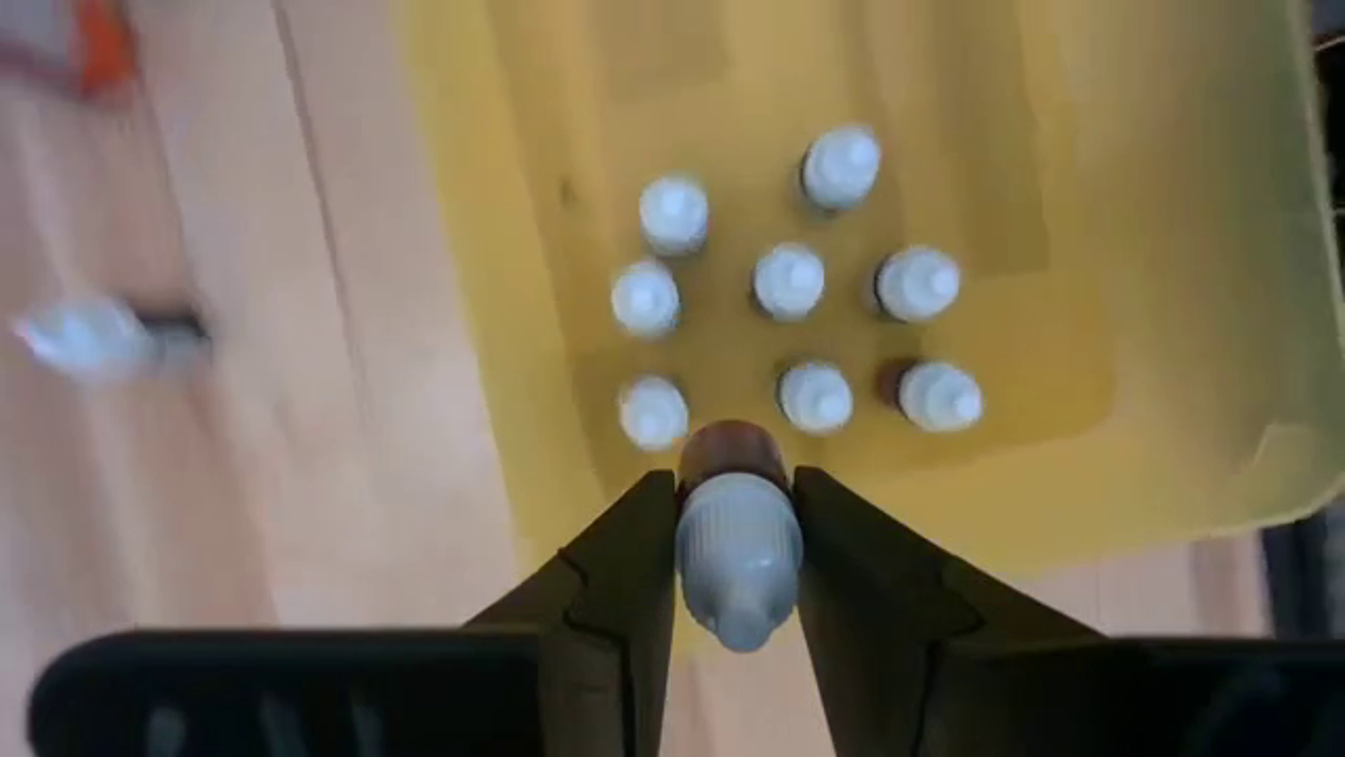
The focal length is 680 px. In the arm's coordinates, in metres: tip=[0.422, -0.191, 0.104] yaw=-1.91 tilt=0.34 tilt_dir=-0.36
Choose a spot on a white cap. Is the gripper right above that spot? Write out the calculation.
White cap: at (740, 539)
Going straight down, the gripper lands at: (740, 504)
Error right in the image ~ -0.003 m
Error up in the image ~ 0.001 m
Image right, in the arm's axes = (cos(yaw), sin(yaw)) = (cos(-1.91), sin(-1.91)) = (-0.333, -0.943)
Image up, in the arm's axes = (-sin(yaw), cos(yaw)) = (0.943, -0.333)
Move = error right * image right + error up * image up = -0.003 * (-0.333, -0.943) + 0.001 * (0.943, -0.333) = (0.002, 0.002) m
Target = tip + move = (0.422, -0.191) + (0.002, 0.002) = (0.424, -0.189) m
Length of the move = sqrt(0.002**2 + 0.002**2) = 0.003 m
Lined up (within 0.02 m)? 0.003 < 0.02, so yes
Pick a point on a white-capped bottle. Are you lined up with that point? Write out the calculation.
White-capped bottle: at (791, 272)
Going straight down, the gripper lands at: (740, 504)
Error right in the image ~ 0.018 m
Error up in the image ~ 0.047 m
Image right, in the arm's axes = (cos(yaw), sin(yaw)) = (cos(-1.91), sin(-1.91)) = (-0.333, -0.943)
Image up, in the arm's axes = (-sin(yaw), cos(yaw)) = (0.943, -0.333)
Move = error right * image right + error up * image up = 0.018 * (-0.333, -0.943) + 0.047 * (0.943, -0.333) = (0.038, -0.033) m
Target = tip + move = (0.422, -0.191) + (0.038, -0.033) = (0.460, -0.224) m
Length of the move = sqrt(0.038**2 + (-0.033)**2) = 0.050 m
Lined up (within 0.02 m)? 0.050 >= 0.02, so no
